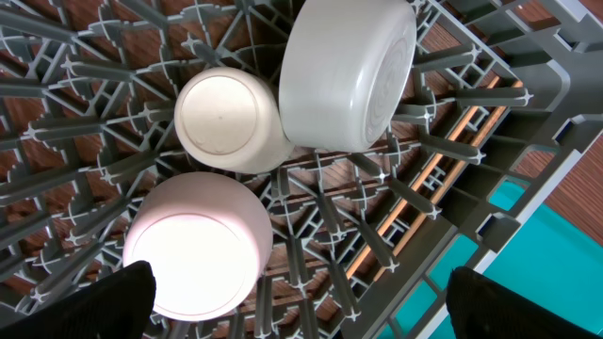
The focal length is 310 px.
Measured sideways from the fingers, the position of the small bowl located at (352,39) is 1.1 in to the right.
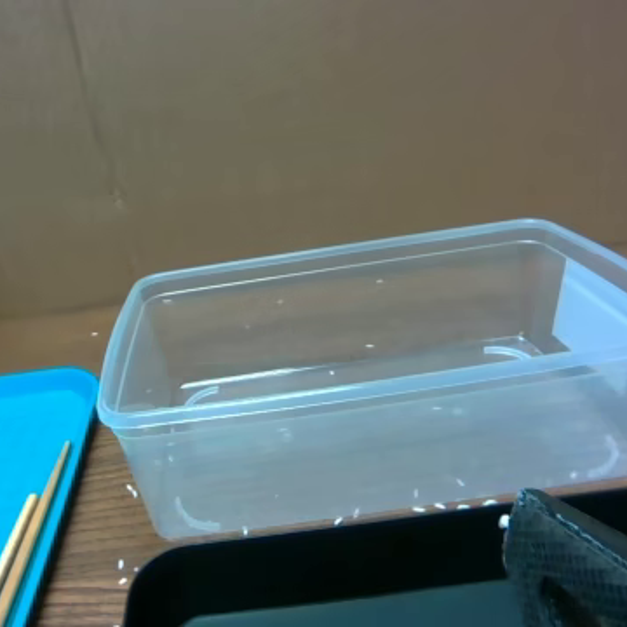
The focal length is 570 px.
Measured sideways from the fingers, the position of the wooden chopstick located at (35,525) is 4.8 in to the left.
